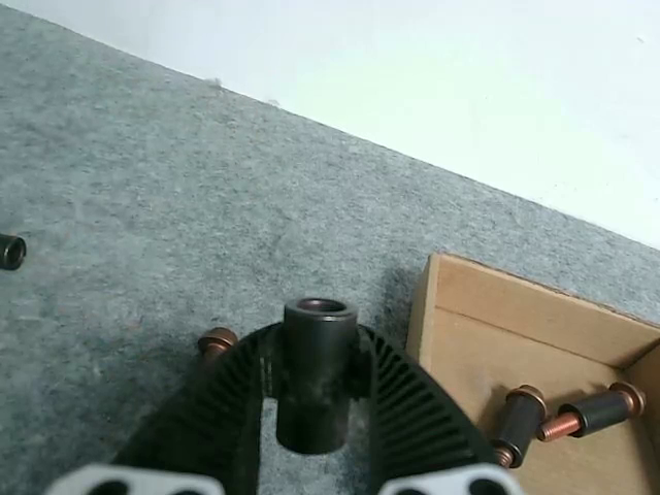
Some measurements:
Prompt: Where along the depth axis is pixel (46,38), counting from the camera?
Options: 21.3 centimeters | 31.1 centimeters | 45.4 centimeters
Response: 45.4 centimeters

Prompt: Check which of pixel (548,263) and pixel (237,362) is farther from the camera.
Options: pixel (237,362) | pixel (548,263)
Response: pixel (548,263)

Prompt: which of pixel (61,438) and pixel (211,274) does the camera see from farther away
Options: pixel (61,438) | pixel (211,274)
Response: pixel (211,274)

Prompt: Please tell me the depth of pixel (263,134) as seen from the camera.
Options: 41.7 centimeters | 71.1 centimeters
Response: 41.7 centimeters

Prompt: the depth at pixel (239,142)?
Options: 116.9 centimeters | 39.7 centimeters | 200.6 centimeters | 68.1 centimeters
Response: 39.7 centimeters

